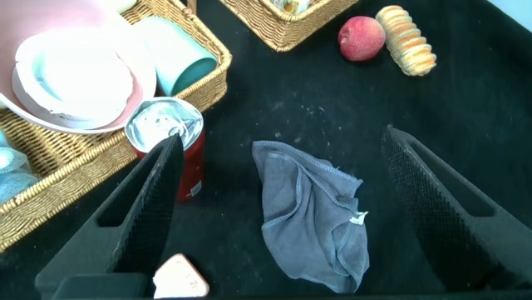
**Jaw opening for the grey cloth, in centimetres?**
11.0 centimeters

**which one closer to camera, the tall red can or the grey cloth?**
The tall red can

